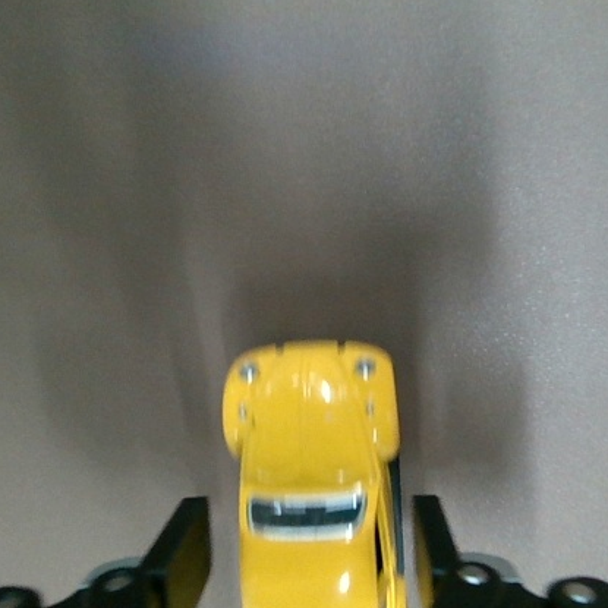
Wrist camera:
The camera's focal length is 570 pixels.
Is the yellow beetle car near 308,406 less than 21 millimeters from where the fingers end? Nope.
